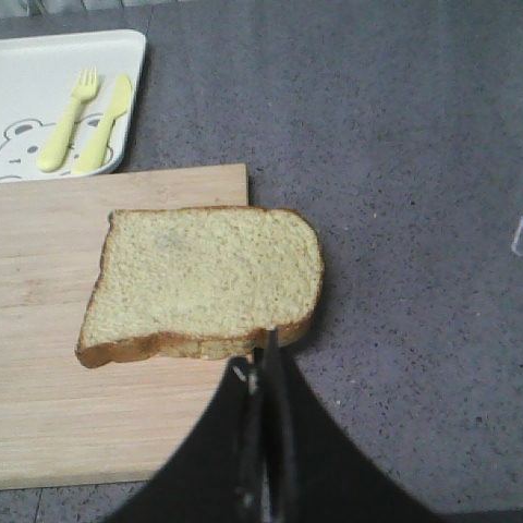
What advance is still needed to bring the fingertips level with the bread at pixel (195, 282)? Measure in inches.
8 in
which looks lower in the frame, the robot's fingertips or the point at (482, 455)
The point at (482, 455)
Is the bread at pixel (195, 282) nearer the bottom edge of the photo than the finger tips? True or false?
False
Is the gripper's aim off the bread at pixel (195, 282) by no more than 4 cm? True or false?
False
